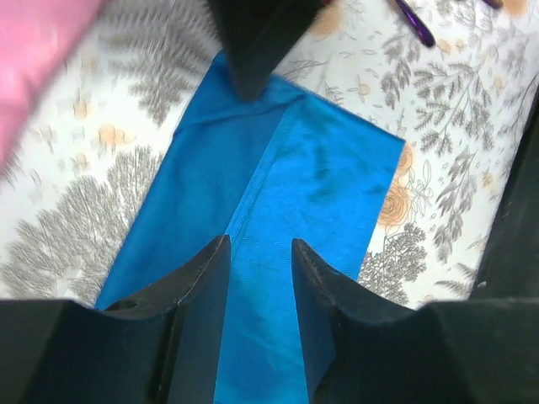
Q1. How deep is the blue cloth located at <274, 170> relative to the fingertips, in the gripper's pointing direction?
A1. About 0.102 metres.

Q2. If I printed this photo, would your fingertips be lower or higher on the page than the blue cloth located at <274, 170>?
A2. Lower.

